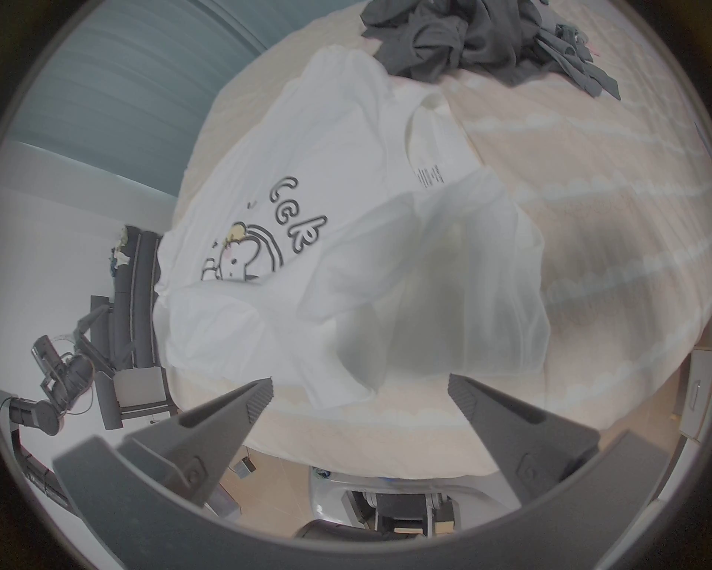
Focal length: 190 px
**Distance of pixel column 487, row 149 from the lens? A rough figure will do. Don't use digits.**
five inches

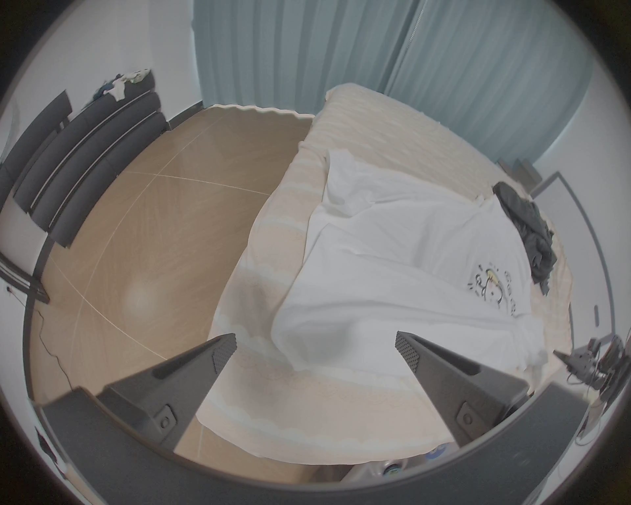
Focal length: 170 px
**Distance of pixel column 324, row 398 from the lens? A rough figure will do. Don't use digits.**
five inches

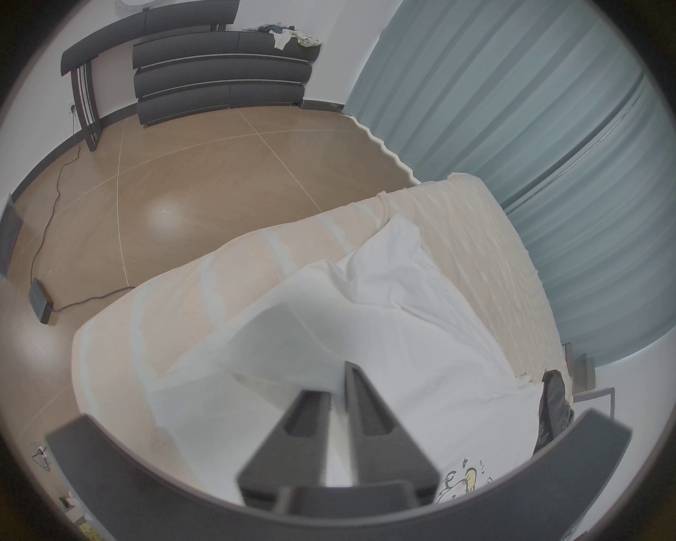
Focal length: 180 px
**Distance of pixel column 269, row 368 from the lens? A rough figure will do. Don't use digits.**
five inches

